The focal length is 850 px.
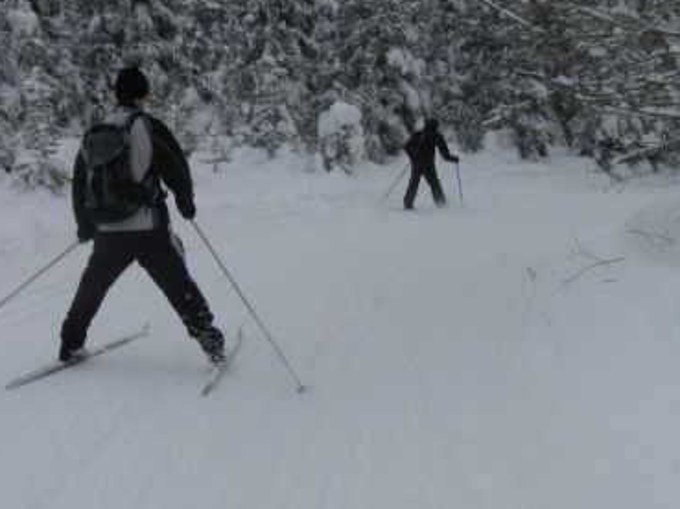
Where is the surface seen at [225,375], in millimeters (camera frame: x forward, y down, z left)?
(5936, 849, 807)

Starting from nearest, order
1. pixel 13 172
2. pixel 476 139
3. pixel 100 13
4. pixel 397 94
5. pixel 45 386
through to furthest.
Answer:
pixel 45 386 → pixel 13 172 → pixel 100 13 → pixel 397 94 → pixel 476 139

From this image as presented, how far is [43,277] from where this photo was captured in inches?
362

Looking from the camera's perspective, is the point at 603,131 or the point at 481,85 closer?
the point at 603,131

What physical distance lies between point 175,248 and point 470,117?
31.7m

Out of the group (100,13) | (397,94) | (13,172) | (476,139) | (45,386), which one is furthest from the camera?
(476,139)

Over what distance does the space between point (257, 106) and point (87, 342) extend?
21490 mm

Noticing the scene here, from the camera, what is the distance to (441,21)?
3600 centimetres

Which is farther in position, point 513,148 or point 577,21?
point 513,148

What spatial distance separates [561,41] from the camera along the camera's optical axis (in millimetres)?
6986

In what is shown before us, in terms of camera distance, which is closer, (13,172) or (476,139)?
(13,172)

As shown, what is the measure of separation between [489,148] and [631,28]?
1178 inches

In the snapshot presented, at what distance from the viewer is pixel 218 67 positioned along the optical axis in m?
29.7

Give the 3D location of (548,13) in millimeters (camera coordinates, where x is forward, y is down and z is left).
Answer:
(7119, -1934, -1654)

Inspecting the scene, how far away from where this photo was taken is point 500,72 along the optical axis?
33929mm

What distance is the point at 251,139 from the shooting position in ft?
89.8

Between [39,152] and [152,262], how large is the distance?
11936mm

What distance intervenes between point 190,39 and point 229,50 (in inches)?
73.1

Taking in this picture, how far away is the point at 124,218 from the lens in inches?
223

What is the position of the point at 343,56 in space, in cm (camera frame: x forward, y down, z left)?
(3121, -718, -8)

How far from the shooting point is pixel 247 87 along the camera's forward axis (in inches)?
1164

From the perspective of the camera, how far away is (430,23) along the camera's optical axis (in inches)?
1423

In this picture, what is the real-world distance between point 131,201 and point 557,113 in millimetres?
34781
